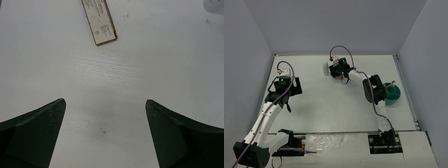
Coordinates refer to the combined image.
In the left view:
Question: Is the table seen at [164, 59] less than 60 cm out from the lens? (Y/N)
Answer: Y

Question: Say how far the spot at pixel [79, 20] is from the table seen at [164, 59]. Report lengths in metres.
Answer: Close to 0.218 m.

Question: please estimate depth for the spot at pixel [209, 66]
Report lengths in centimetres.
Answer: 32.0 cm or so.

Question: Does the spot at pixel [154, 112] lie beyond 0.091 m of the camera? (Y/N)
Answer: Y

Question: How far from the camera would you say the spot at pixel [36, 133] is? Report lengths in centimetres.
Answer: It's roughly 9.3 cm from the lens.

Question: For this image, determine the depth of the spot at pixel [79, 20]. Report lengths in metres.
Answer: Roughly 0.311 m from the viewpoint.

